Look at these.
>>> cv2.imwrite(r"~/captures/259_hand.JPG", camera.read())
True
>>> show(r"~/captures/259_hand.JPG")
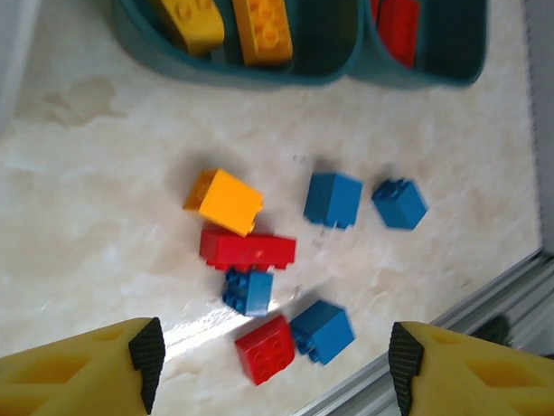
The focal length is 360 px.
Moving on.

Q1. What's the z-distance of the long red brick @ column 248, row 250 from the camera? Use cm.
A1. Approximately 24.4 cm.

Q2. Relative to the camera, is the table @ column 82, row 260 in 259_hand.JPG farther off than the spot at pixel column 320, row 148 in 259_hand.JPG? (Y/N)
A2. N.

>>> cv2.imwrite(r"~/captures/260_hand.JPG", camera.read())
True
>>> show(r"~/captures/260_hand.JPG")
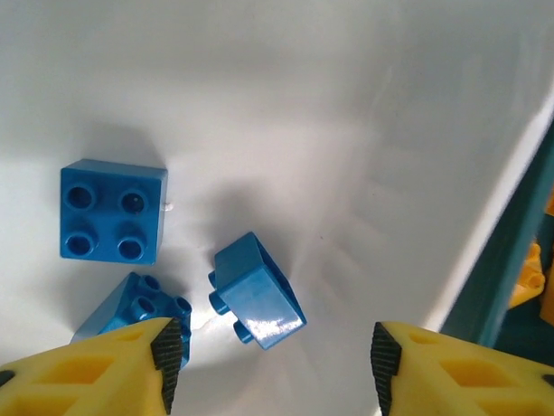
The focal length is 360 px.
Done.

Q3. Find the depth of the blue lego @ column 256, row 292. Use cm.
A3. Approximately 12.4 cm.

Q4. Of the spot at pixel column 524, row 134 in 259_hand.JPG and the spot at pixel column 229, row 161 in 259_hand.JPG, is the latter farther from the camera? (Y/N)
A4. N.

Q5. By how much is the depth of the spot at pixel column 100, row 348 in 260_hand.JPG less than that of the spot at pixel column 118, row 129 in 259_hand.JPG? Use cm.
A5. 15.3 cm.

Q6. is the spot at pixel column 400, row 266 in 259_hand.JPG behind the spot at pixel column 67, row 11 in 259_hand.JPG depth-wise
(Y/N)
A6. Y.

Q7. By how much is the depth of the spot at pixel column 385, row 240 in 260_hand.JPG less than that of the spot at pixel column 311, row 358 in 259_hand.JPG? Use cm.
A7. 15.9 cm.

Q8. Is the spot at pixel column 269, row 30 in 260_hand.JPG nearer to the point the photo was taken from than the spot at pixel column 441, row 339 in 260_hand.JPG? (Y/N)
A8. N.

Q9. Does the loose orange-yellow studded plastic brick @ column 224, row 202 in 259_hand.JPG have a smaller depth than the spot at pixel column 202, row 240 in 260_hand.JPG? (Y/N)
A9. N.

